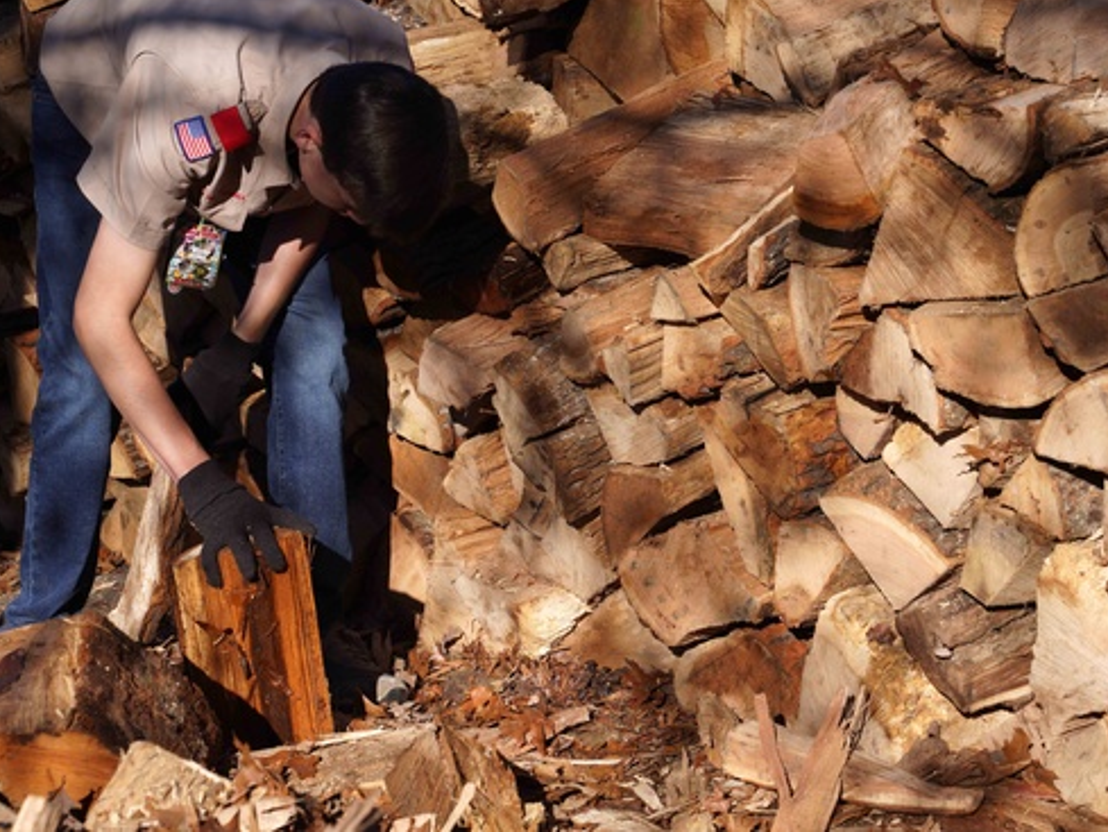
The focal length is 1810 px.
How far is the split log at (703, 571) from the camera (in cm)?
365.4
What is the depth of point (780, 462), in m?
3.375
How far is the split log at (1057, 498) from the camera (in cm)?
293.4
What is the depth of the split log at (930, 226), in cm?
298.4
